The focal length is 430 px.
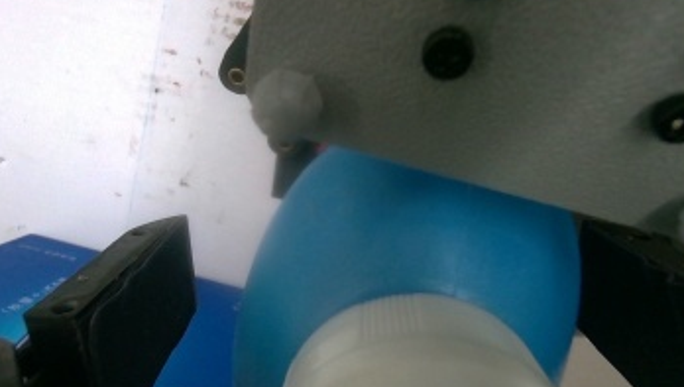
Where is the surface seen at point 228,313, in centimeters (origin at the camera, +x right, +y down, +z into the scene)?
(-8.8, 9.3, 32.6)

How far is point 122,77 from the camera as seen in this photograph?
0.34m

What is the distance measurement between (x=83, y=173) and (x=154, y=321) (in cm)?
33.1

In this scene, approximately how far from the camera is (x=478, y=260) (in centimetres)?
6.8

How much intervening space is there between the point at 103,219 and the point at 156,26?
0.17 m

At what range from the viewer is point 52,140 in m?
0.35

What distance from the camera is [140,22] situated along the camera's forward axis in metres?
0.33

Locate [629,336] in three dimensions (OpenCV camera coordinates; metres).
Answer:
(0.055, 0.027, 0.080)

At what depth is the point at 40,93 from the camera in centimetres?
34.1

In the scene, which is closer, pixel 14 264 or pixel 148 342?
pixel 148 342

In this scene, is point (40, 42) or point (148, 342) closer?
point (148, 342)

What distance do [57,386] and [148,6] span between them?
0.33 metres

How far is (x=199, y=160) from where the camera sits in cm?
35.0

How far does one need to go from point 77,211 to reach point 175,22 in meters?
0.18

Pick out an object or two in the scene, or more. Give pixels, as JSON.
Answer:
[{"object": "white cap", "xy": [411, 384]}]

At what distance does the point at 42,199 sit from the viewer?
36.0 centimetres

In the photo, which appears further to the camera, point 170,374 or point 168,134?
point 168,134

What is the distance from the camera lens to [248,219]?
1.183ft
